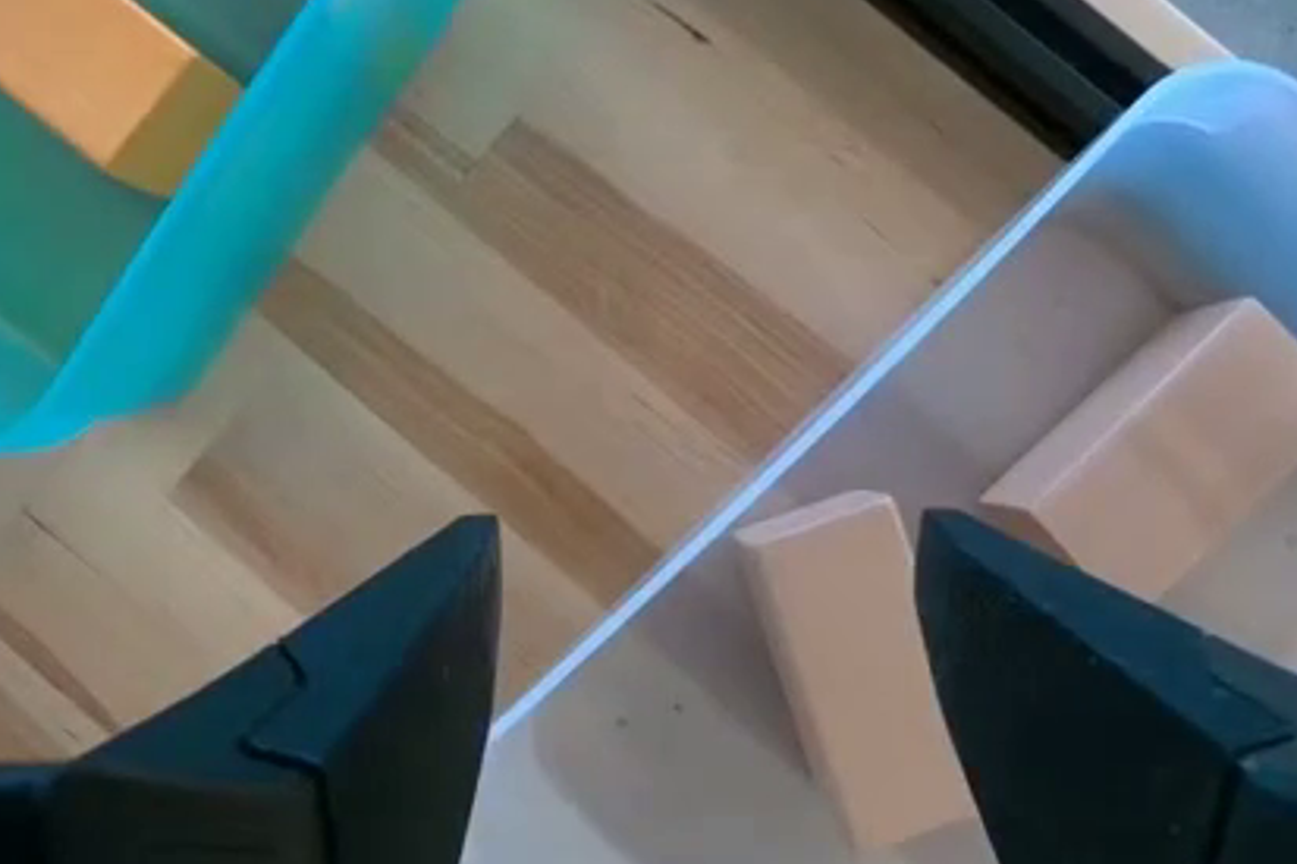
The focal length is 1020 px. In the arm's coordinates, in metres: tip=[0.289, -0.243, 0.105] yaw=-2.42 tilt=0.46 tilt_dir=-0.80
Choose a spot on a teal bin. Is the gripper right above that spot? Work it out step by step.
Teal bin: at (306, 111)
Where the gripper would land: (686, 515)
Error right in the image ≈ -0.069 m
Error up in the image ≈ 0.073 m
Image right, in the arm's axes = (cos(yaw), sin(yaw)) = (cos(-2.42), sin(-2.42)) = (-0.751, -0.661)
Image up, in the arm's axes = (-sin(yaw), cos(yaw)) = (0.661, -0.751)
Move = error right * image right + error up * image up = -0.069 * (-0.751, -0.661) + 0.073 * (0.661, -0.751) = (0.100, -0.009) m
Goal = tip + move = (0.289, -0.243) + (0.100, -0.009) = (0.389, -0.252) m
Length of the move = sqrt(0.100^2 + (-0.009)^2) = 0.100 m
Lined up (within 0.02 m)? 0.100 >= 0.02, so no
